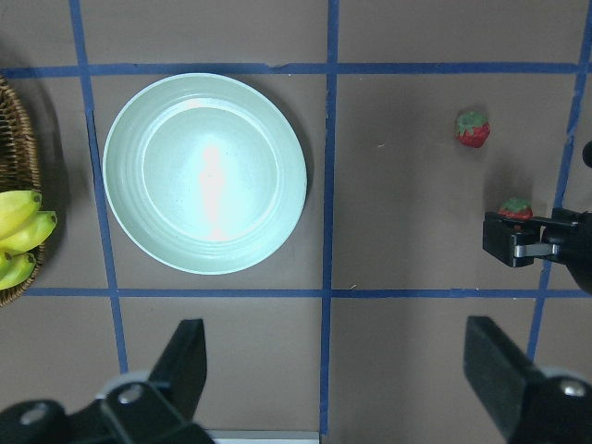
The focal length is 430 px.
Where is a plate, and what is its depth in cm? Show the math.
Position in the image: (204, 168)
Opposite edges: (104, 173), (305, 173)
Size in pixels = 305 − 104 = 201 px
Actual size ≈ 19.5 cm
Depth = focal length × actual size / size in pixels = 430 × 19.5 / 201 = 41.7 cm
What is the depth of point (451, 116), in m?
0.42
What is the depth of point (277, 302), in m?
0.49
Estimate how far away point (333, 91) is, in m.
0.42
